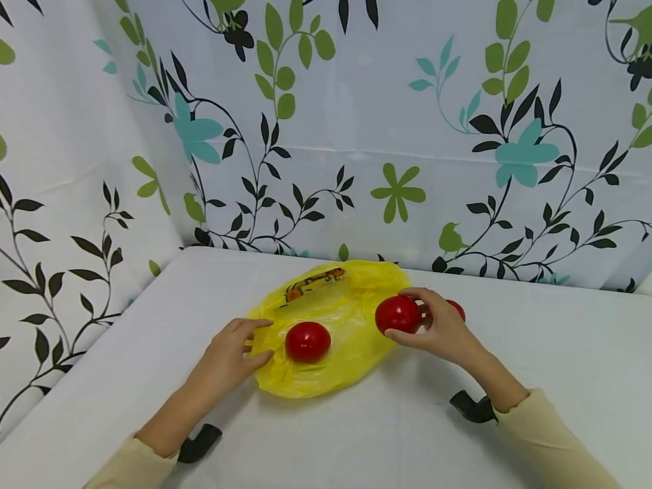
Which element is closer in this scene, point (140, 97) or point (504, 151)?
point (504, 151)

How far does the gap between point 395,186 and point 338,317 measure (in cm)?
28.4

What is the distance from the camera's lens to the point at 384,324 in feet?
1.49

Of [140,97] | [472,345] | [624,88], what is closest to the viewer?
[472,345]

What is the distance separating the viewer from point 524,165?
533mm

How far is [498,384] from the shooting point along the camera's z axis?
35.6 cm

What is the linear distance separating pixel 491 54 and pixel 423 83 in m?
0.10

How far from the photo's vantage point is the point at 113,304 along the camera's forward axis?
584 millimetres

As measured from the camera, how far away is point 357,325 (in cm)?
56.0

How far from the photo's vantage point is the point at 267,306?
53.2 centimetres

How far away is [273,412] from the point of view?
44.7 centimetres

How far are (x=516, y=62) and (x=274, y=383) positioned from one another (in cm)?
59.1

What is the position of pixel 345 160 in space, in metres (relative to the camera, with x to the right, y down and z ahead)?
(0.035, -0.165, 0.575)

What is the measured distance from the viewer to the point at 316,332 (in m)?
0.51

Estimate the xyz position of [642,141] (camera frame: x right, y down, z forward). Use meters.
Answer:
(0.500, -0.182, 0.466)

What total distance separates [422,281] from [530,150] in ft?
1.18

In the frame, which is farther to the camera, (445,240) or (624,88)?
(445,240)

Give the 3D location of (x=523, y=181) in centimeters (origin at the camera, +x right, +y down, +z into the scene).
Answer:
(35.3, -12.5, 54.9)

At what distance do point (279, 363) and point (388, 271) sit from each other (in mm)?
247

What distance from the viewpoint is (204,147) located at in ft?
1.97

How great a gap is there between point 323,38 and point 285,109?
0.406 ft

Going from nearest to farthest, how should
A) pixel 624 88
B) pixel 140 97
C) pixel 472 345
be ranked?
pixel 472 345 → pixel 624 88 → pixel 140 97

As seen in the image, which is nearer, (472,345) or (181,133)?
(472,345)
